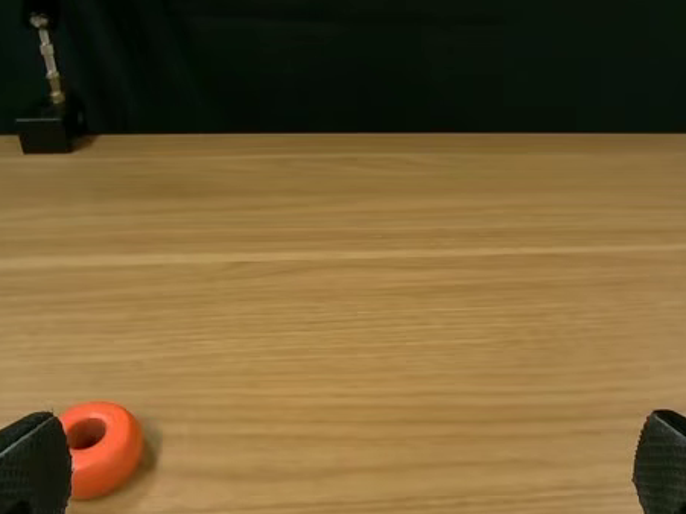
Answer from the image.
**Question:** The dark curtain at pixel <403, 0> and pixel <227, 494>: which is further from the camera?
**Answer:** That would be the dark curtain at pixel <403, 0>.

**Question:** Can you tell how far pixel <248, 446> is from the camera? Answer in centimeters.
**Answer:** That's 28.3 cm.

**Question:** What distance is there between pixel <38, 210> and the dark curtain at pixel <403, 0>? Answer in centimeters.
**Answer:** That's roughly 43.6 cm.

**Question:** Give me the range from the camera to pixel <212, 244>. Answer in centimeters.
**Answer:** 43.0 cm, roughly.

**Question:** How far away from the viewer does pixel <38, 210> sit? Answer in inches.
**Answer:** Its depth is about 18.4 in.

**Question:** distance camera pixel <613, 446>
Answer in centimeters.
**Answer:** Somewhere near 28.6 cm.

